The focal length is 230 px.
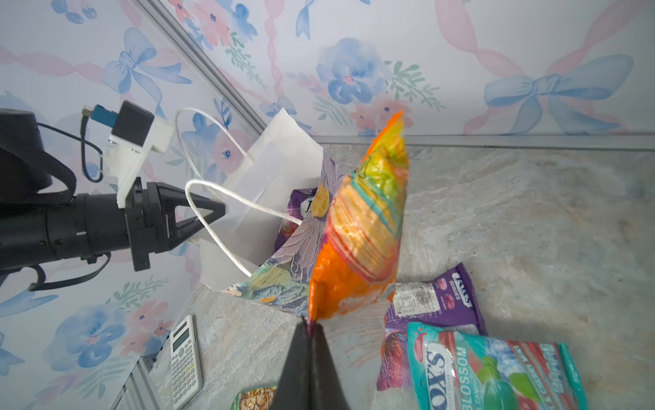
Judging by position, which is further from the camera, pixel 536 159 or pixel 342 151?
pixel 342 151

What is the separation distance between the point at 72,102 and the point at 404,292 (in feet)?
2.335

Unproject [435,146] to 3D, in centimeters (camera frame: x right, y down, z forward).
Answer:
(25.3, -11.2, 46.5)

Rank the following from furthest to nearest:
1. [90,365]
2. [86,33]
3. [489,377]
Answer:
[90,365], [86,33], [489,377]

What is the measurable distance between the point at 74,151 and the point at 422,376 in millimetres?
726

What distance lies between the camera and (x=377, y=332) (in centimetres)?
10.8

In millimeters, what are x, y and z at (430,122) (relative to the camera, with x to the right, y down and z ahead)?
(246, -159, 469)

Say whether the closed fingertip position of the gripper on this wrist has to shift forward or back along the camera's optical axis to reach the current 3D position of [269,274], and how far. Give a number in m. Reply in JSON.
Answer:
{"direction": "forward", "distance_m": 0.116}

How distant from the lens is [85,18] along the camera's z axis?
465 mm

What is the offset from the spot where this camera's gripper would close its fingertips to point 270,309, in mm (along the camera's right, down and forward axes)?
(-84, 156, 395)

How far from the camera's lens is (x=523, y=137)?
392mm

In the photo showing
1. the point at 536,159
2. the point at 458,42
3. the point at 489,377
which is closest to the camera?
the point at 489,377

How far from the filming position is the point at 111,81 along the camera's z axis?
0.507 metres

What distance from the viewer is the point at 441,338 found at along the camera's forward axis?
28.9 centimetres

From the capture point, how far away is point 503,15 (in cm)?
29.0

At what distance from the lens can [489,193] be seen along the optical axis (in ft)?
1.216

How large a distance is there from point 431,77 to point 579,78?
18.1 cm

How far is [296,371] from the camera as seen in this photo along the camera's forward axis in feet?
0.222

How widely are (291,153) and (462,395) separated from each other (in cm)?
33.7

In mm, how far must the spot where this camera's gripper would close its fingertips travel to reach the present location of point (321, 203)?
128

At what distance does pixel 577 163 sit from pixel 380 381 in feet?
1.328

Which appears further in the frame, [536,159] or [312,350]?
[536,159]

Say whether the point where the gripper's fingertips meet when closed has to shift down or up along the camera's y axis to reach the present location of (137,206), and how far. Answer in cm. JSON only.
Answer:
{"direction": "up", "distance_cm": 5.0}

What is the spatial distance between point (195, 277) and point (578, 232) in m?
0.841

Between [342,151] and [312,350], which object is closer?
[312,350]

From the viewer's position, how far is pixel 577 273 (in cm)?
28.3

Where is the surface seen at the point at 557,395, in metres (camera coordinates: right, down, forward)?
(0.248, 0.177, 0.230)
